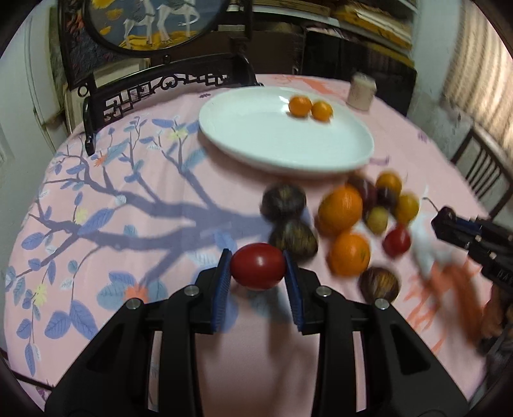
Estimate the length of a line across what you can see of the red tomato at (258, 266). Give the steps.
Physical size ≈ 2.8 cm
Endpoints: (258, 242), (258, 290)
Size in the image = 290 - 242 = 48 px
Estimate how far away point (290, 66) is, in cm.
95.0
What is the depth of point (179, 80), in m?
0.34
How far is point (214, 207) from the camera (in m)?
0.19
